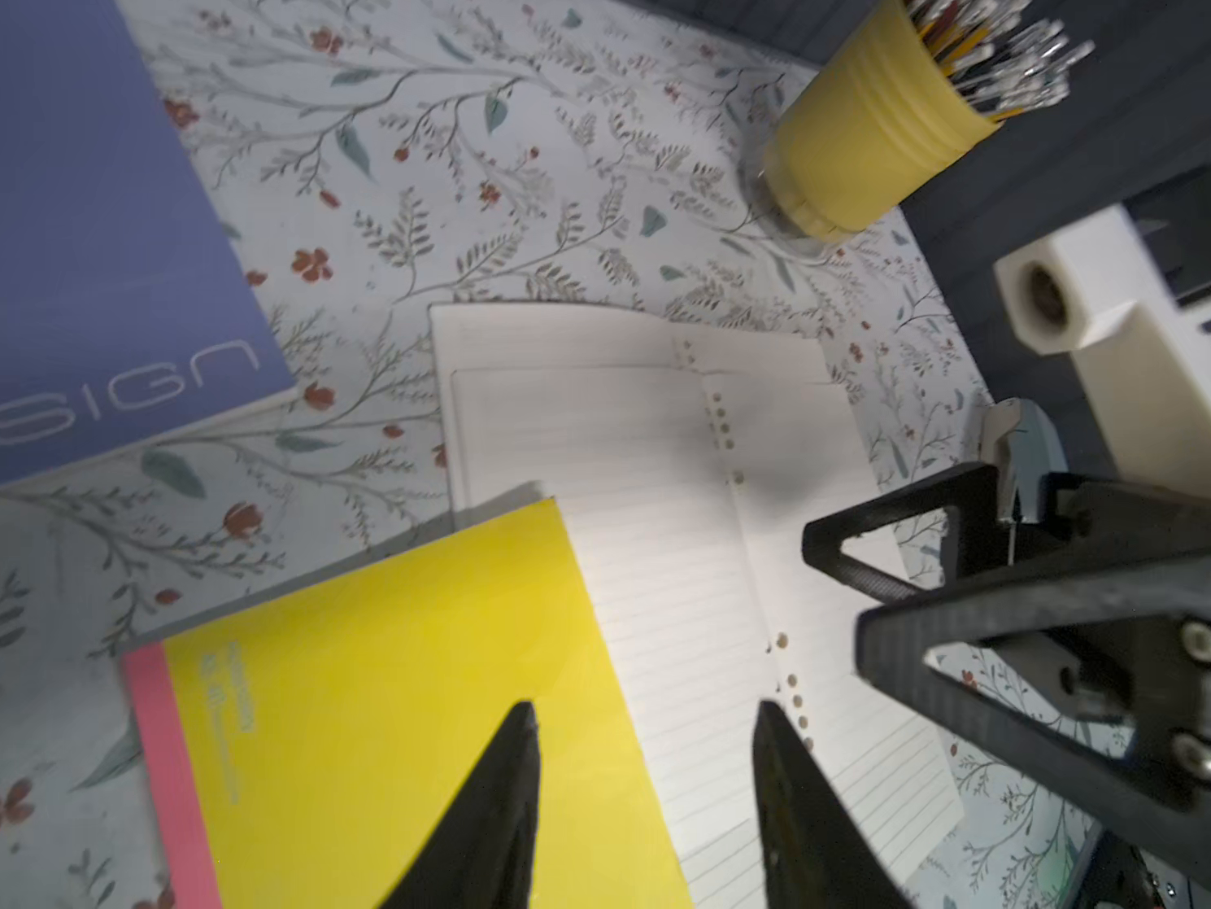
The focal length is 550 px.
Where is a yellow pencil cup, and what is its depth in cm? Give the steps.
Position in the image: (881, 124)
Edges: (819, 72), (910, 193)
Apparent size = √((910 - 819)² + (193 - 72)²) = 151 px
Real size ≈ 10.4 cm
Depth = focal length × real size / apparent size = 550 × 10.4 / 151 = 37.9 cm
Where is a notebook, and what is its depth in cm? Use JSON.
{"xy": [322, 710], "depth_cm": 19.3}
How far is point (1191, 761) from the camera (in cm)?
10.1
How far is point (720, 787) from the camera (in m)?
0.26
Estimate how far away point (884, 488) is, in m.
0.43
